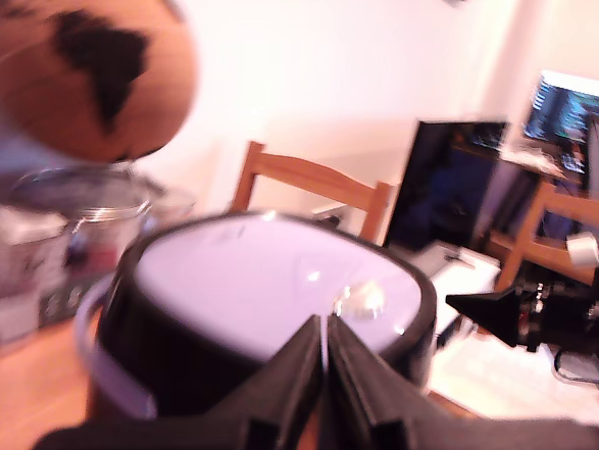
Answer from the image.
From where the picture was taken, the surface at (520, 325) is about 46.6 centimetres away.
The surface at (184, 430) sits 5.7 centimetres from the camera.
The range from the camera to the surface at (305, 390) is 9.4 centimetres.
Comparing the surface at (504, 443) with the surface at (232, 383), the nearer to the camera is the surface at (504, 443).
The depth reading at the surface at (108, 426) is 5.8 centimetres.
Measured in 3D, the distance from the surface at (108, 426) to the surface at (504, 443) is 4.7 centimetres.
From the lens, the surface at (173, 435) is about 5.6 centimetres away.
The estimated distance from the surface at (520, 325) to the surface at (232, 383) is 32.2 centimetres.
